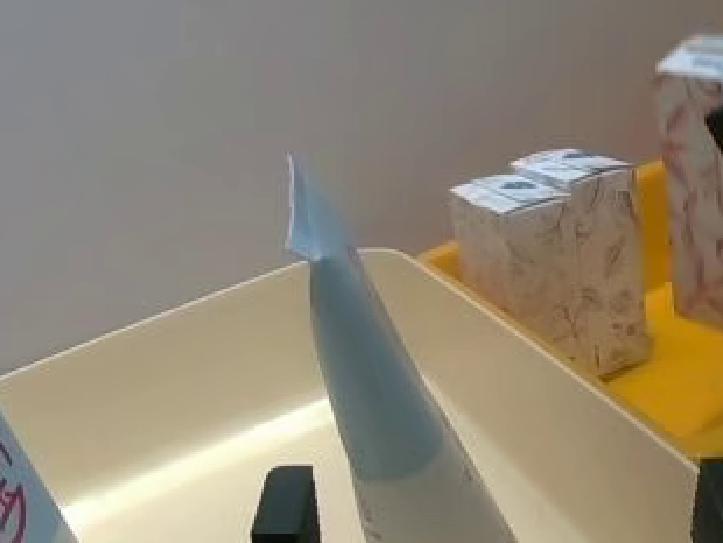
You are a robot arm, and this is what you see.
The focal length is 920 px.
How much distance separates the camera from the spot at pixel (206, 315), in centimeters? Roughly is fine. 48 centimeters
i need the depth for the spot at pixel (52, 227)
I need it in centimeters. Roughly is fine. 46 centimeters
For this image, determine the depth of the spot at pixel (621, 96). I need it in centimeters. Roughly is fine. 52 centimeters
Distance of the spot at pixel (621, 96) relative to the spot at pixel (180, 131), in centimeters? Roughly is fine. 24 centimeters
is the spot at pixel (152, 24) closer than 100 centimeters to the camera yes
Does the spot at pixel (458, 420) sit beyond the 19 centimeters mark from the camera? yes
